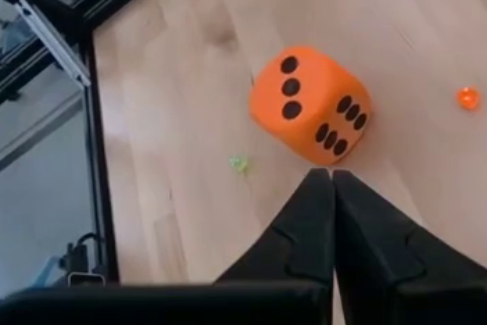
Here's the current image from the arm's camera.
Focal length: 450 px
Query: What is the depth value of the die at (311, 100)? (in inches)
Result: 14.0 in
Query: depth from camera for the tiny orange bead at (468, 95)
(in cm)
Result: 37.5 cm
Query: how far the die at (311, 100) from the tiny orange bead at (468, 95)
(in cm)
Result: 13.3 cm
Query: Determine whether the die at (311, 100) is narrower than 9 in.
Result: Yes
